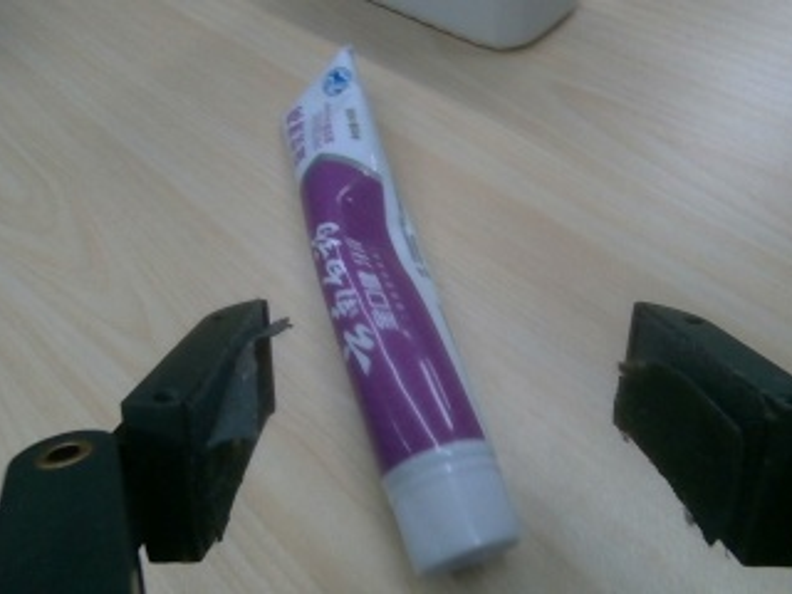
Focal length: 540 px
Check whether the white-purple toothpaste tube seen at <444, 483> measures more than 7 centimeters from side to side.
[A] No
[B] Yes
A
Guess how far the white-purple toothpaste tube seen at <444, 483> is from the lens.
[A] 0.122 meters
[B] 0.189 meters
A
